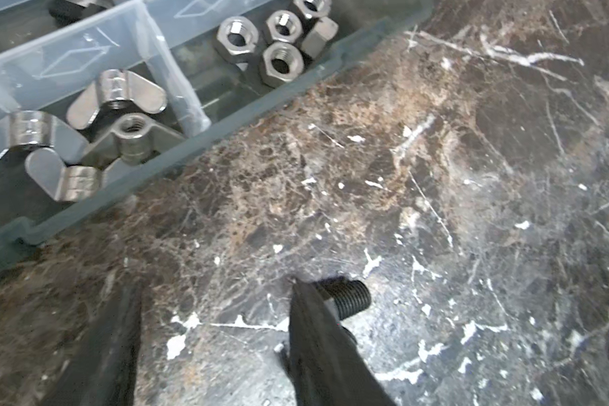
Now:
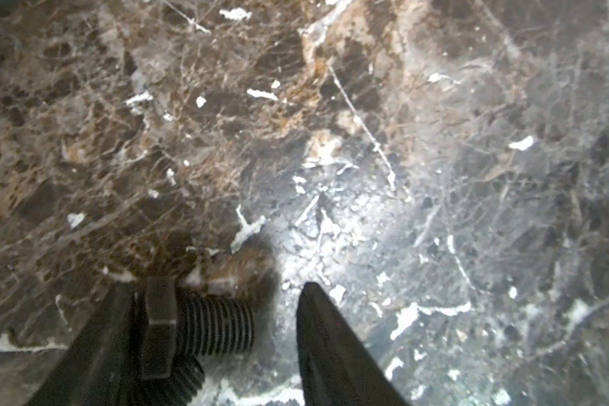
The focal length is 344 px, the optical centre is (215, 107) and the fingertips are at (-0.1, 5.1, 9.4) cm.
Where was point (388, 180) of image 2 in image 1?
[448, 240]
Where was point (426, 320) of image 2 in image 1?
[481, 333]
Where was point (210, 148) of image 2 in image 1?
[348, 212]
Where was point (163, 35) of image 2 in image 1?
[319, 147]
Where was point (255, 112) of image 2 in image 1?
[371, 194]
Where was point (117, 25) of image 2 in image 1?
[296, 140]
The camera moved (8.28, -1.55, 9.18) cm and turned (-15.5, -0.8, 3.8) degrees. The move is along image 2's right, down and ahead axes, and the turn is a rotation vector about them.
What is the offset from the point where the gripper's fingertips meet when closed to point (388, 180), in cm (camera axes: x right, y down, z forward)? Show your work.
Same point in image 1: (448, 240)
Lens distortion: small, but non-square pixels can throw off triangulation
Estimated depth ≈ 11.8 cm
Right of the camera ≈ 5.9 cm
Down from the camera ≈ 2.3 cm
From the fingertips = (right, down, depth) − fingertips = (5.9, 2.3, 11.8) − (-0.1, 5.1, 9.4) = (6.0, -2.8, 2.4) cm
Between the fingers? no
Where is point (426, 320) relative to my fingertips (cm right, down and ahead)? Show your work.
Same point in image 1: (481, 333)
Lens distortion: small
Without the rotation = (481, 333) rotated by (15.5, 0.8, -3.8) degrees = (467, 204)
Shift in y = 204 − 320 = -116 px
Pixels from centre = 204 − 107 = 97 px
Depth = (focal length × move down − pixels from centre × move ahead) / shift = (344 × (-1.55) − 97 × 9.18) / (-116) = (-533.2 − 890.46) / (-116) = -1423.66 / (-116) = 12.3 cm
Right of the camera ≈ 7.6 cm
Down from the camera ≈ 7.2 cm
From the fingertips = (right, down, depth) − fingertips = (7.6, 7.2, 12.3) − (-0.1, 5.1, 9.4) = (7.7, 2.1, 2.9) cm
Between the fingers? no
